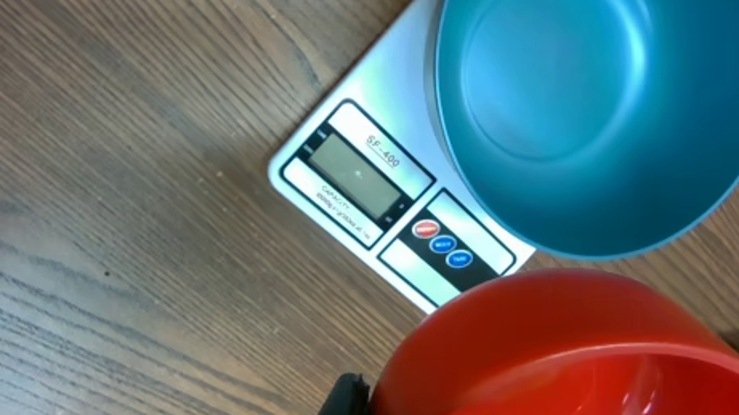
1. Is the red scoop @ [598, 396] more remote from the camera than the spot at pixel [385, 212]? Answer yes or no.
no
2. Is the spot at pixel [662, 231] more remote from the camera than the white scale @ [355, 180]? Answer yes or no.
no
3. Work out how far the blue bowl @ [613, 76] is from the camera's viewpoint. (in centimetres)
28.2
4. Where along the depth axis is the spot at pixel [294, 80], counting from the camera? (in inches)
11.2
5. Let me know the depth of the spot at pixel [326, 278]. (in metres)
0.310
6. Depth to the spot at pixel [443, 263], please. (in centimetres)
30.5
